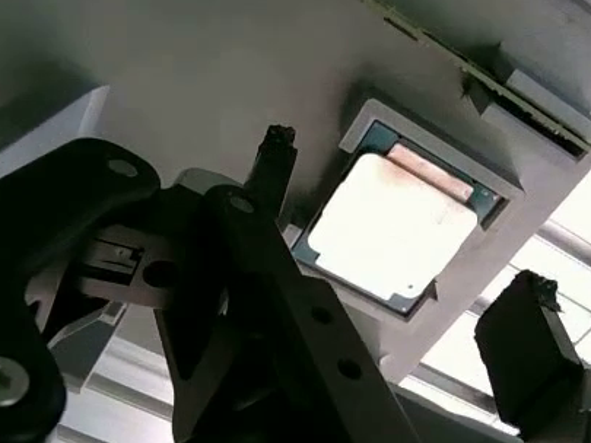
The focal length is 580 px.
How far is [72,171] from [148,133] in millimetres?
92

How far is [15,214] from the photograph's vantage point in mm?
87

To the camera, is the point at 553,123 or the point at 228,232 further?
the point at 553,123

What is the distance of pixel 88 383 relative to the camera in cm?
25.8

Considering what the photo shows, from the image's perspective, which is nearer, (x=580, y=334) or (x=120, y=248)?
(x=120, y=248)

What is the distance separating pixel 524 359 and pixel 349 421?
72 mm

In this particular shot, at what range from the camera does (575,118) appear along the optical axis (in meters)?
0.148

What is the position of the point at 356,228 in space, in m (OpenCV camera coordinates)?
(0.019, 0.002, 0.181)

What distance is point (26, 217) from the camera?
87 mm

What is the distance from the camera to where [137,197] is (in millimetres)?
102

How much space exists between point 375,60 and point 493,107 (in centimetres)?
4.0

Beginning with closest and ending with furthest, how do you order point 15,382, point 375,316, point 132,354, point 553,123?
point 15,382, point 553,123, point 375,316, point 132,354

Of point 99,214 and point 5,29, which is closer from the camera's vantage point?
point 99,214

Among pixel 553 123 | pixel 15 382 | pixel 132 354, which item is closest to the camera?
pixel 15 382

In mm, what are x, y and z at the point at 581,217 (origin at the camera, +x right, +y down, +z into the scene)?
(100, -2, 193)

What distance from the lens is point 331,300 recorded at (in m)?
0.091

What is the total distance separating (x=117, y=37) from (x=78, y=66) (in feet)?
0.052

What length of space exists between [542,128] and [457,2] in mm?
42

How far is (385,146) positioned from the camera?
0.171m

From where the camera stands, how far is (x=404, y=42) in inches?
6.58

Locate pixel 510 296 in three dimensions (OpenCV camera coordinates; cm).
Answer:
(5.4, 1.9, 14.0)

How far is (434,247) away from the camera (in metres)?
0.180

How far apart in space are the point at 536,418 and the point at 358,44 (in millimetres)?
112
